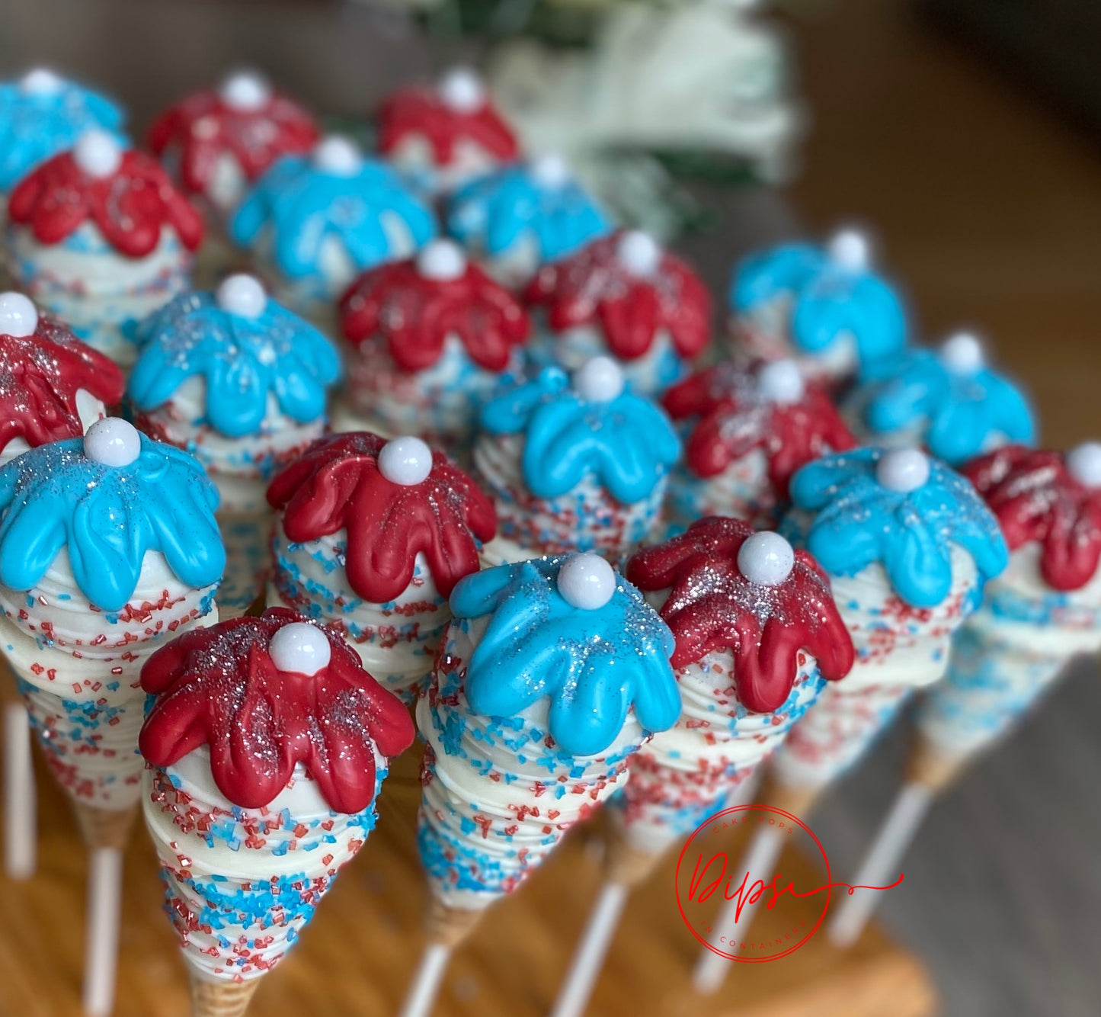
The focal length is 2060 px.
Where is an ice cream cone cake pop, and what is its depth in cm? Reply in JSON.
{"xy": [886, 616], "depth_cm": 35.2}
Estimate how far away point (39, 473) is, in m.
0.314
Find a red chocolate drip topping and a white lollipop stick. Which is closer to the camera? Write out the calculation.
Red chocolate drip topping: at (271, 713), depth ≈ 29.4 cm
White lollipop stick: at (729, 910), depth ≈ 42.2 cm
Compare the depths: 29.4 < 42.2
Closer to the camera: red chocolate drip topping
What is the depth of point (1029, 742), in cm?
58.5
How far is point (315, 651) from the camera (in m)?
0.296
